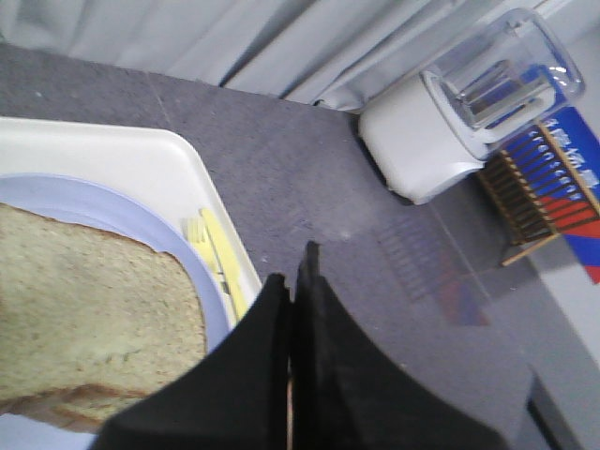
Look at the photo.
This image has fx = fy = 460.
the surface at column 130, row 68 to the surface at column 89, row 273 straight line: 0.304 meters
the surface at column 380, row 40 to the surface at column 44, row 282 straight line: 0.621 meters
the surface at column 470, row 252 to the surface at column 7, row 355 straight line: 1.005 meters
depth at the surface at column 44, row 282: 0.252 meters
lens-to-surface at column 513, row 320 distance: 1.044 meters
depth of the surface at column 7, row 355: 0.217 meters
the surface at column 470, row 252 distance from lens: 1.070 meters
